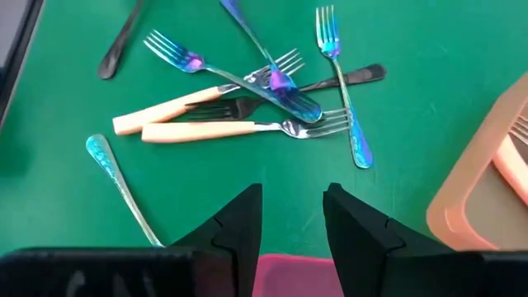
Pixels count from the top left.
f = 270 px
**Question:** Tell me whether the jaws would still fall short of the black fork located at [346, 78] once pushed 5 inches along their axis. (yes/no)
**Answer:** yes

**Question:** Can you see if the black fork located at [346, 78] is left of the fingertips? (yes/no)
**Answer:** no

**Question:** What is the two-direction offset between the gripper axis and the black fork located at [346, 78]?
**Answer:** right by 2.8 inches; up by 1.1 inches

